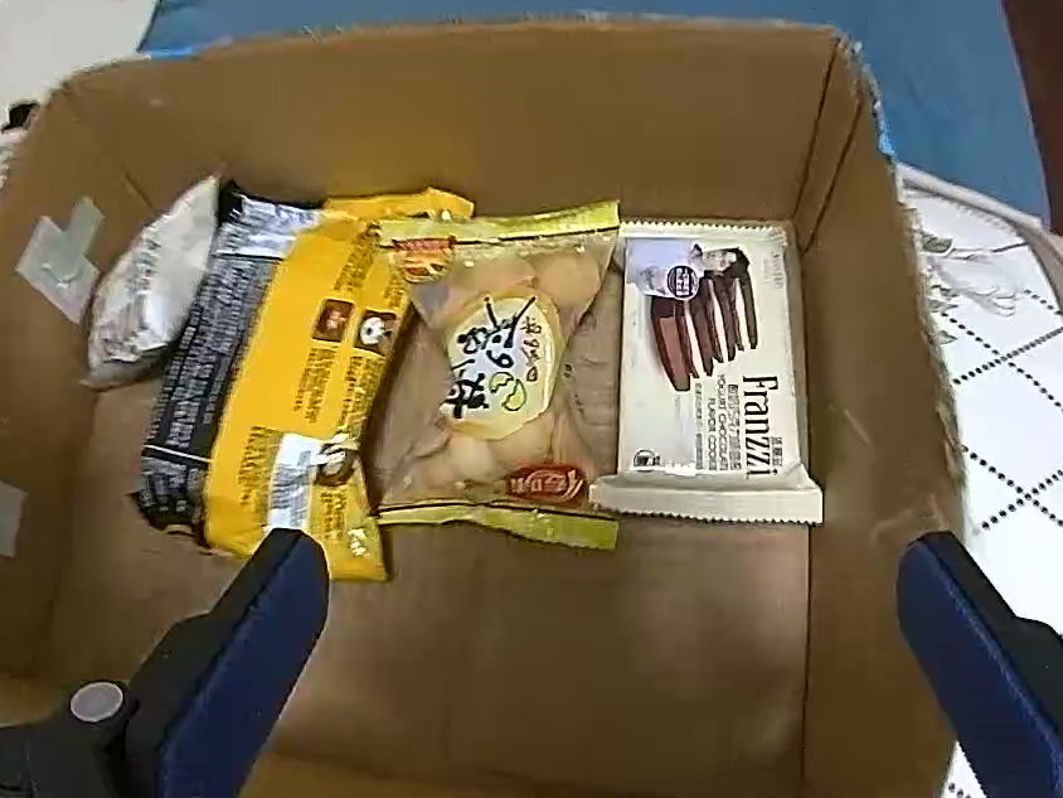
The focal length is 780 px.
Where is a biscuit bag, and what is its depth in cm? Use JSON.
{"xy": [499, 291], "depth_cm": 27.7}
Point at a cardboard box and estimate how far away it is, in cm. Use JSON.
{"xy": [694, 690], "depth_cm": 24.4}
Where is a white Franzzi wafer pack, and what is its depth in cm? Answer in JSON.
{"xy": [709, 291], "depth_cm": 28.7}
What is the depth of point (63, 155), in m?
0.279
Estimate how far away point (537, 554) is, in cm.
26.6
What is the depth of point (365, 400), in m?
0.271
